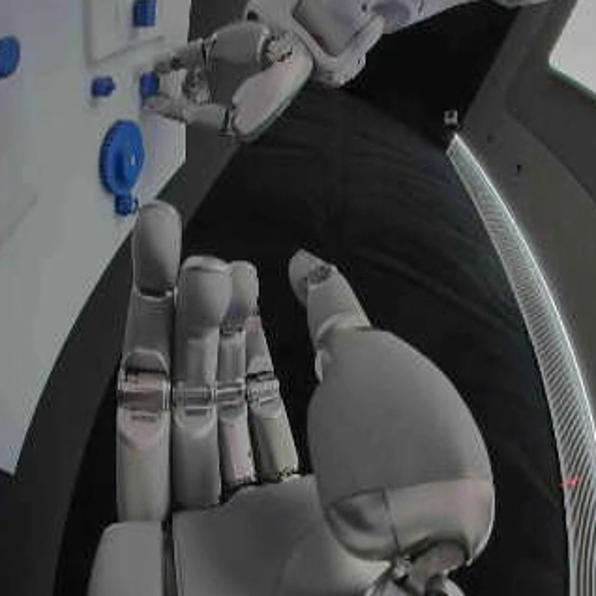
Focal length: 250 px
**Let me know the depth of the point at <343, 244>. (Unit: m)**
1.232 meters

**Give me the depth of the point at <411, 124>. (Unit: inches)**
111.1 inches

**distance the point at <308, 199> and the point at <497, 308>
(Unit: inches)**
53.2 inches

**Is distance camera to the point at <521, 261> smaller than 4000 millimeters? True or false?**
True

